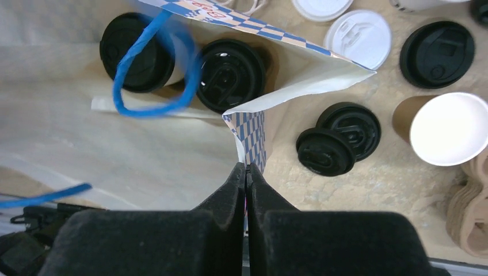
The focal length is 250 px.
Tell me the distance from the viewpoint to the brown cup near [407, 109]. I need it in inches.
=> Approximately 12.8 in.
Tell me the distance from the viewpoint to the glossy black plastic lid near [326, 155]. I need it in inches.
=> Approximately 14.0 in.
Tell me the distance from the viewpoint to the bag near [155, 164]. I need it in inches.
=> Approximately 17.3 in.
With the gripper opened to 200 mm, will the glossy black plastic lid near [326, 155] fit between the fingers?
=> yes
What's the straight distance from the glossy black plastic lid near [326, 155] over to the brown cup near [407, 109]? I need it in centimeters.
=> Roughly 12.1 cm in a straight line.
